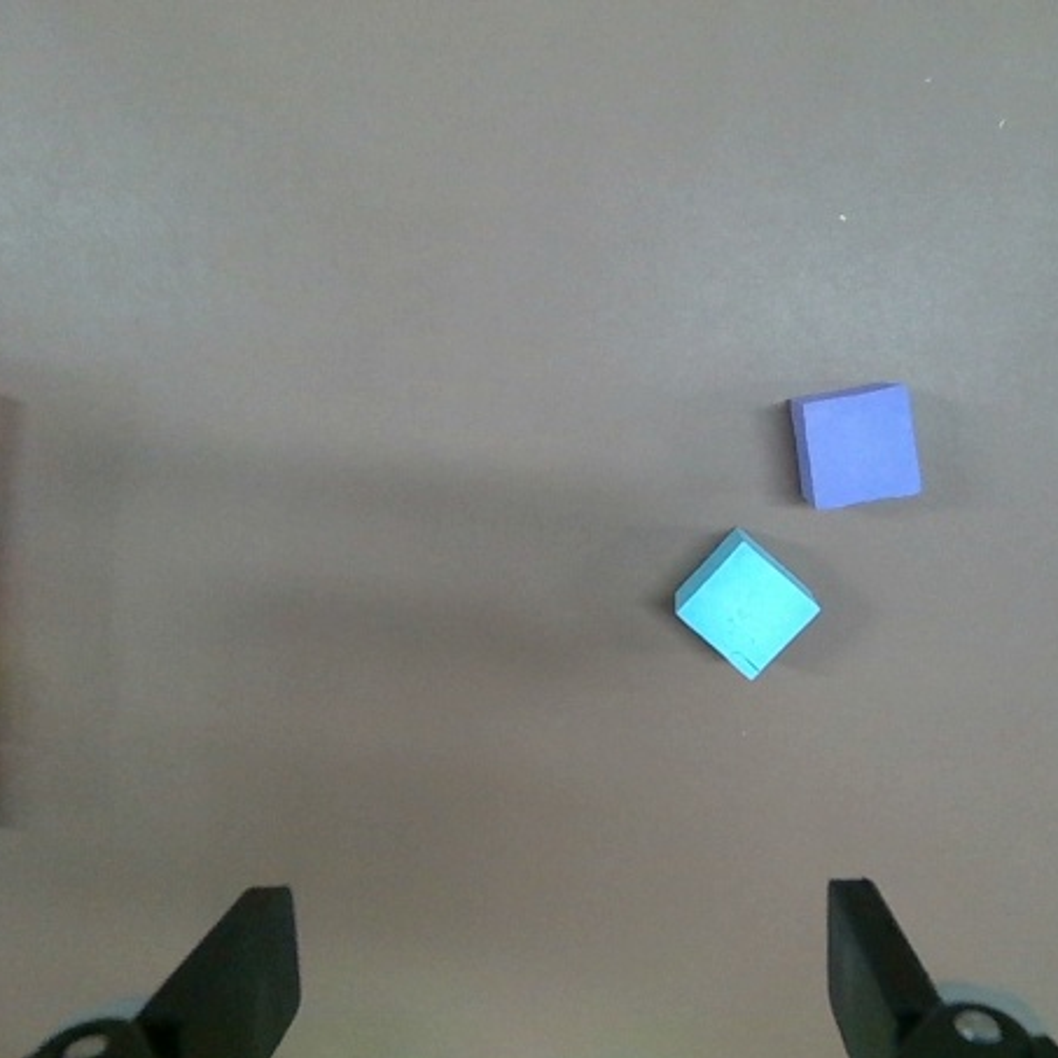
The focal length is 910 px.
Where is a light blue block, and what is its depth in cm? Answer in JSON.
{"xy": [741, 601], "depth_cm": 52.4}
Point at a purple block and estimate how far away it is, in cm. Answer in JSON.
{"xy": [855, 433], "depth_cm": 49.9}
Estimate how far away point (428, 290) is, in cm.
55.6
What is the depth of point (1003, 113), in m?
0.52
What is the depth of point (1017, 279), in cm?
53.3
